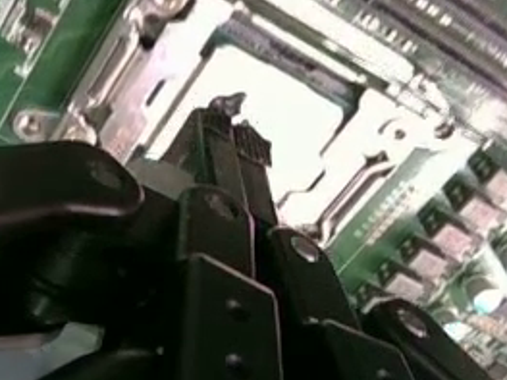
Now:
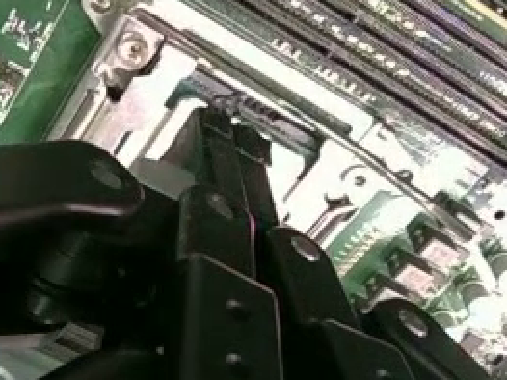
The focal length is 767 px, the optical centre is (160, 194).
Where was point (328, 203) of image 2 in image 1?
[365, 159]
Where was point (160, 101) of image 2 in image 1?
[195, 49]
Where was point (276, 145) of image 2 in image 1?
[314, 96]
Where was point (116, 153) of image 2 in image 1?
[147, 105]
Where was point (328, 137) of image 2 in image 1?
[367, 89]
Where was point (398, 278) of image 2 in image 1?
[435, 240]
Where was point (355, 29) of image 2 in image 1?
out of view
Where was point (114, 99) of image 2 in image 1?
[147, 47]
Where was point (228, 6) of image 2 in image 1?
out of view
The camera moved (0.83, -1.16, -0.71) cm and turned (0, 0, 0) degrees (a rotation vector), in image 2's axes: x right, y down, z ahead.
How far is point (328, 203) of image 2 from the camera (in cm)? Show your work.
Same point in image 1: (365, 159)
Lens distortion: small
Without the rotation = (365, 159) rotated by (0, 0, 0) degrees = (365, 159)
Parallax in y = 159 - 203 = -44 px
Pixels from centre = 159 - 194 = -35 px
Depth = (focal length * move down - pixels from centre * move ahead) / parallax = (767 * (-1.16) - (-35) * (-0.71)) / (-44) = (-889.72 - 24.85) / (-44) = -914.57 / (-44) = 20.8 cm
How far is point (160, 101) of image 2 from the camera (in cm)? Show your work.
Same point in image 1: (195, 49)
Lens distortion: small
Without the rotation = (195, 49) rotated by (0, 0, 0) degrees = (195, 49)
Parallax in y = 49 - 101 = -52 px
Pixels from centre = 49 - 194 = -145 px
Depth = (focal length * move down - pixels from centre * move ahead) / parallax = (767 * (-1.16) - (-145) * (-0.71)) / (-52) = (-889.72 - 102.95) / (-52) = -992.67 / (-52) = 19.1 cm
